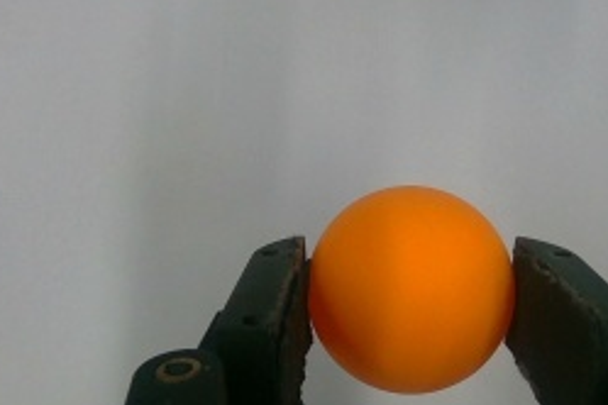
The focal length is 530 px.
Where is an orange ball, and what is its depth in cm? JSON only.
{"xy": [411, 281], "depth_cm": 7.9}
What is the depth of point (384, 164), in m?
0.226
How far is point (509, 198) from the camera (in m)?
0.218
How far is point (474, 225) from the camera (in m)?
0.088
